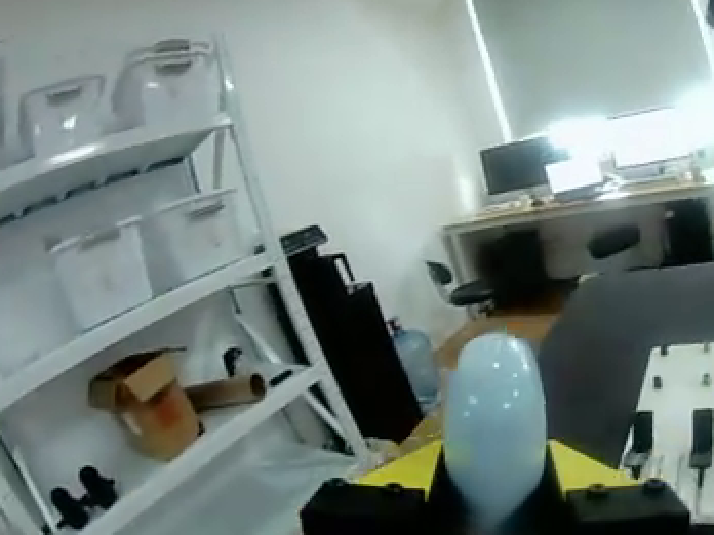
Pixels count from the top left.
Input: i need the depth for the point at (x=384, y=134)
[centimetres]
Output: Its depth is about 251 centimeters.
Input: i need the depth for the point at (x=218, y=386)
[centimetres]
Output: Its depth is about 135 centimeters.
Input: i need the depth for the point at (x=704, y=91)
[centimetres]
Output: Its depth is about 184 centimeters.
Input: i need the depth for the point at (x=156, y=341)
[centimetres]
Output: Its depth is about 155 centimeters.
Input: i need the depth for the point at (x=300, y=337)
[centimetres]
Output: Its depth is about 145 centimeters.
